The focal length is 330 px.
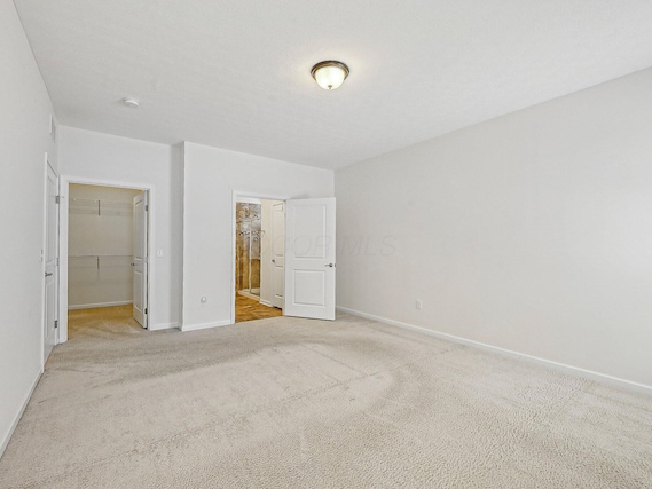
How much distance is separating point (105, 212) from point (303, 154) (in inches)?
162

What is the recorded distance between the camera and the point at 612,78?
113 inches

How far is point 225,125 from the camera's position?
393 cm

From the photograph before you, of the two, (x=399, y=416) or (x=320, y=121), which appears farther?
(x=320, y=121)

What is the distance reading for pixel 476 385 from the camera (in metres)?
2.88

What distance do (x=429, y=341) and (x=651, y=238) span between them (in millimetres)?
2354

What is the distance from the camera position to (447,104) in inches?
132

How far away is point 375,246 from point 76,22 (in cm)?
427

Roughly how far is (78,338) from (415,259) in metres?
4.53

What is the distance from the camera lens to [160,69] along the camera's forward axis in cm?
270

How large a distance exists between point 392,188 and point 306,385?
324 cm

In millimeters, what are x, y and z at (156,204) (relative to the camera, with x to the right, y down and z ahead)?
(-2386, -564, 4585)

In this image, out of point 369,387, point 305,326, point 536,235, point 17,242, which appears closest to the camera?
point 17,242

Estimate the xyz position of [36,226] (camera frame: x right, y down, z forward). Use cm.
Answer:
(-239, -15, 268)

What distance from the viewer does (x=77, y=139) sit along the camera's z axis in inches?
158

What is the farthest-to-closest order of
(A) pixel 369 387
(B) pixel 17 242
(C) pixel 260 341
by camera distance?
(C) pixel 260 341 > (A) pixel 369 387 > (B) pixel 17 242

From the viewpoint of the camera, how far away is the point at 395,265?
495cm

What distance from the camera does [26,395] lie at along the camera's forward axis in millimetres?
2426

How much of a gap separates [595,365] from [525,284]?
2.96 feet

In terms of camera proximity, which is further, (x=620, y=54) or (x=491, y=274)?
(x=491, y=274)

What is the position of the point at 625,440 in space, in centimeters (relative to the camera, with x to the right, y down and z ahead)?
(190, 125, 210)

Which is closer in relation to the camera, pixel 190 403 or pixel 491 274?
pixel 190 403

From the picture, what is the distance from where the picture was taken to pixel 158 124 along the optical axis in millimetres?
3877
